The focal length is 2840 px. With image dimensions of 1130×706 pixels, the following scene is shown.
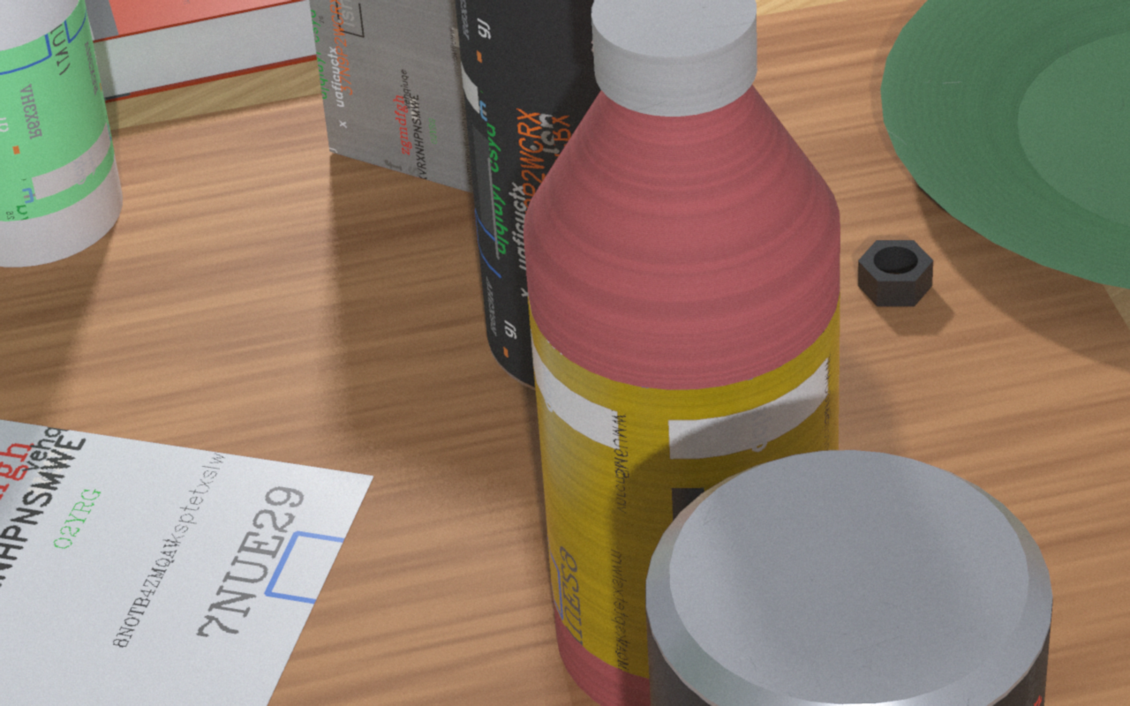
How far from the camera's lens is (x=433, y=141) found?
737 mm

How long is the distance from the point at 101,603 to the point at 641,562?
0.14 m

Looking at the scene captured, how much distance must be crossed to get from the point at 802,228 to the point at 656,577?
94 mm

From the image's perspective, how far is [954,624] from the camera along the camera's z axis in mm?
450

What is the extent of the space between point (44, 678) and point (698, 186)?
19.8 centimetres

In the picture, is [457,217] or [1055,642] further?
[457,217]

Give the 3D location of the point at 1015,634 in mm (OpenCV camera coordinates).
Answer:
(71, 45, 448)

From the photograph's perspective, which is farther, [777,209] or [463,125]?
[463,125]

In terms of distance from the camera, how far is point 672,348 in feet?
1.73

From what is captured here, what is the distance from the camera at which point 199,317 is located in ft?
2.33

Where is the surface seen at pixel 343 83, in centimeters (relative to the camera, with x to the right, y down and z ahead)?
(-5.8, -7.0, 74.0)

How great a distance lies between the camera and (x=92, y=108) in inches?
28.23

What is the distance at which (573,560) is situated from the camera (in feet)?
1.91

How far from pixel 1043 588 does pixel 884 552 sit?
0.03 m

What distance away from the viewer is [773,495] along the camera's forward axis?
474 mm

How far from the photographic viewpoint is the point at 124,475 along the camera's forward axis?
0.67m

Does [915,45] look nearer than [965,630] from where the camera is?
No
